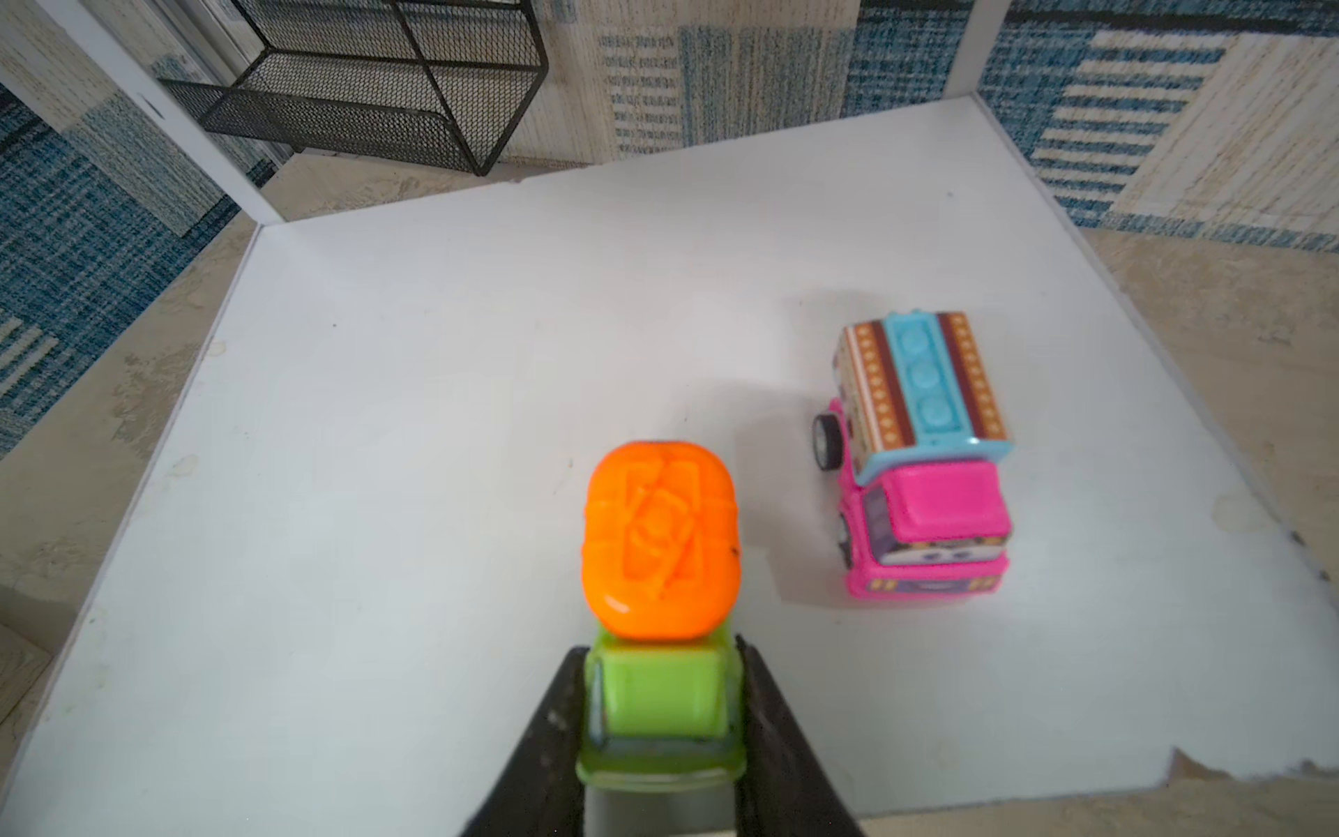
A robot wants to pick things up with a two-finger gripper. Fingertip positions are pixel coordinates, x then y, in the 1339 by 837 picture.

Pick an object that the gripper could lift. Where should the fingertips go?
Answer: [[780, 487], [1006, 469]]

